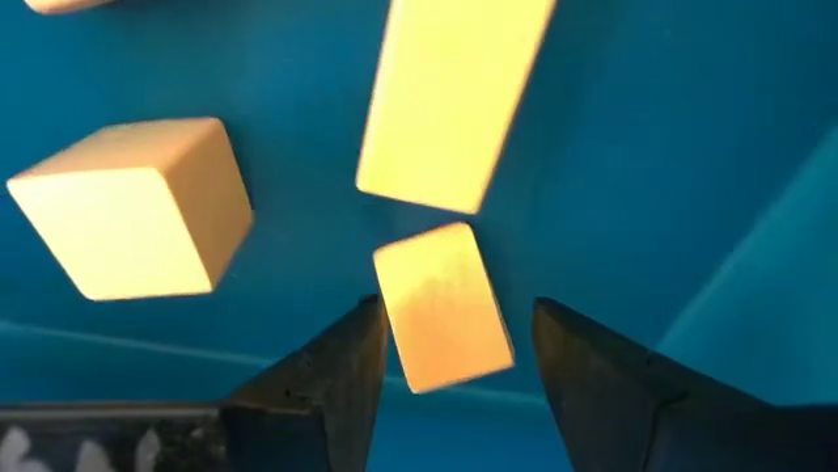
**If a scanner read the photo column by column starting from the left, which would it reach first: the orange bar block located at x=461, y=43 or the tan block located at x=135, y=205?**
the tan block

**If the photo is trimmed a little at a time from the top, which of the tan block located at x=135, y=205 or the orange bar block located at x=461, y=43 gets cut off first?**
the orange bar block

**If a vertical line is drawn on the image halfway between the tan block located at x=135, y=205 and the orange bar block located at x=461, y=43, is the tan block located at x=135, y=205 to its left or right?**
left

